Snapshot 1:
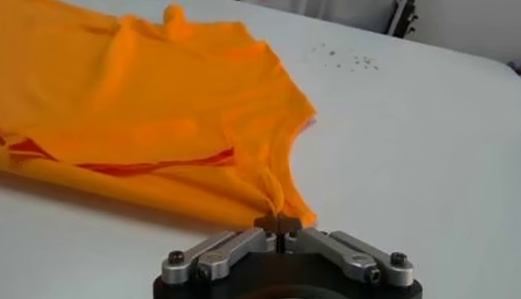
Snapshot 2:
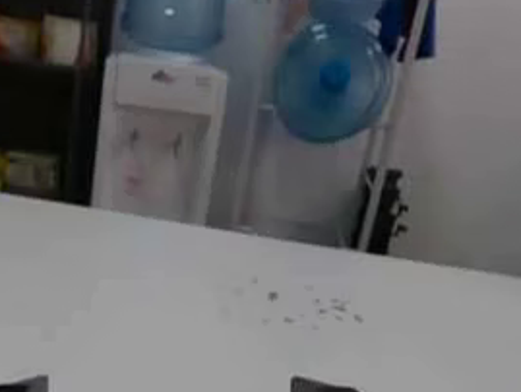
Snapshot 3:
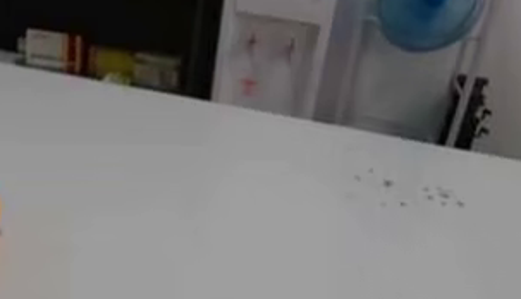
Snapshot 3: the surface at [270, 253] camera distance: 16.2 inches
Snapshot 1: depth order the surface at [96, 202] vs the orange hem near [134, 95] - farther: The orange hem near [134, 95]
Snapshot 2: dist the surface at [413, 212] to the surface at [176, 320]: 64.9 inches
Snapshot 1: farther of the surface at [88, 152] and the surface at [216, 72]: The surface at [216, 72]
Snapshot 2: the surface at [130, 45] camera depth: 67.1 inches
